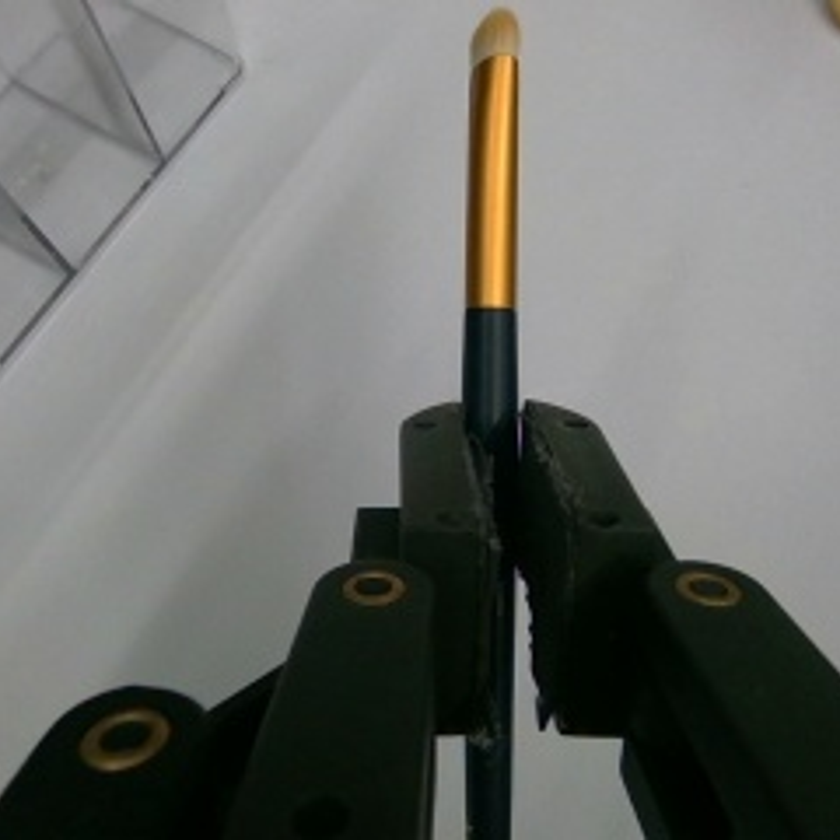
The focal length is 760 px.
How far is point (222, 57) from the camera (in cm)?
23.0
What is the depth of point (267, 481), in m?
0.194
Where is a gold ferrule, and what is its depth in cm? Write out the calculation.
Position in the image: (495, 71)
Endpoints: (491, 57), (491, 306)
Span in pixels = 306 - 57 = 249 px
Real span ≈ 3.1 cm
Depth = focal length × real span / span in pixels = 760 × 3.1 / 249 = 9.5 cm
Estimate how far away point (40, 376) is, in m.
0.201
